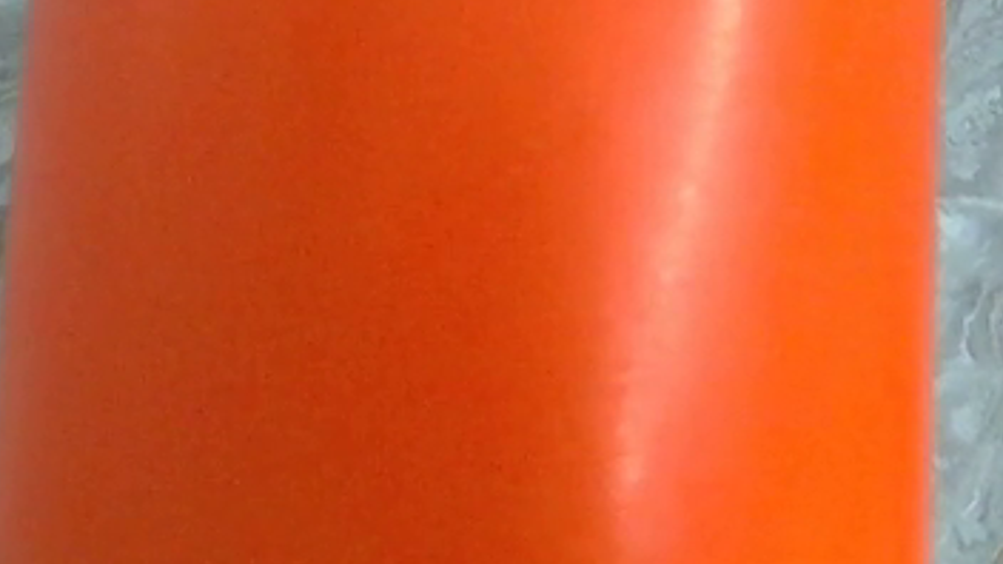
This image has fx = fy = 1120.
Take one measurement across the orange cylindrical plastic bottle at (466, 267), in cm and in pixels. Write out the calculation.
Actual size ≈ 4.7 cm
Edge pixels: (9, 262), (932, 274)
Apparent size = √((932 − 9)² + (274 − 262)²) = 923 px
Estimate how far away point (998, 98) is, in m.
0.387
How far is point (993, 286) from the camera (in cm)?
34.4
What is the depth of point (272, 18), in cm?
4.9
